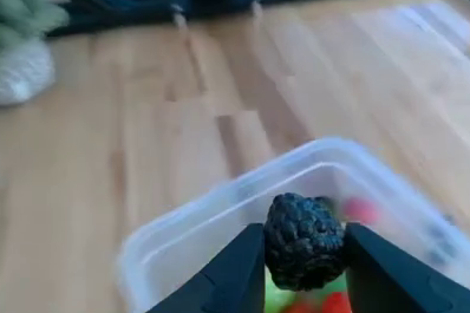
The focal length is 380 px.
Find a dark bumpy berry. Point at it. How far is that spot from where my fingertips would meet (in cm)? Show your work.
Where the fingertips would meet: pixel (307, 240), depth ≈ 10.9 cm
Dark bumpy berry: pixel (304, 230), depth ≈ 9.8 cm
Ahead = object depth - fingertip depth = 9.8 - 10.9 = -1.1 cm
Right of the fingertips ≈ -0.2 cm
Down from the fingertips ≈ -0.4 cm
Distance = sqrt(ahead^2 + right^2 + down^2) = sqrt((-1.1)^2 + (-0.2)^2 + (-0.4)^2) = 1.2 cm
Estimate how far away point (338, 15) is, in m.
0.523
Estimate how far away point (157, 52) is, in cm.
46.7
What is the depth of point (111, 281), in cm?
26.8
